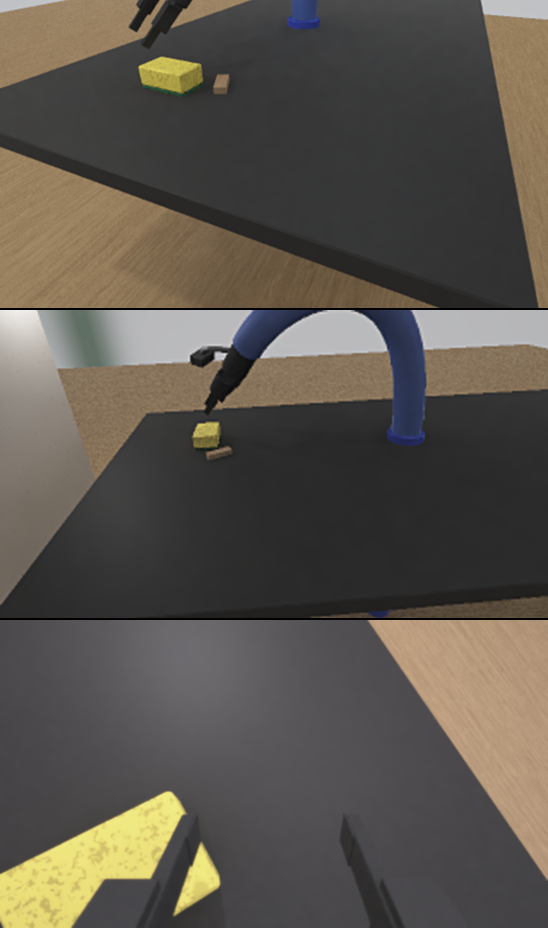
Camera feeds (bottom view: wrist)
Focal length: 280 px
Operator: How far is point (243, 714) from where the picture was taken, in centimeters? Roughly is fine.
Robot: The camera is 21 cm from point (243, 714).
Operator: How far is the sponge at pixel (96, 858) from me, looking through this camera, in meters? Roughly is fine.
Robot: 0.14 m from the camera.
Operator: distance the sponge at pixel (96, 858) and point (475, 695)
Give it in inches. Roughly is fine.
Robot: Straight line: 56 in.
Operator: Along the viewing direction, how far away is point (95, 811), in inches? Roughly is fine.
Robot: Maybe 7 in.
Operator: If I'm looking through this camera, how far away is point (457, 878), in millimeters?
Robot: I'd estimate 217 mm.
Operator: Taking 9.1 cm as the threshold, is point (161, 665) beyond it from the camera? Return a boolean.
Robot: true
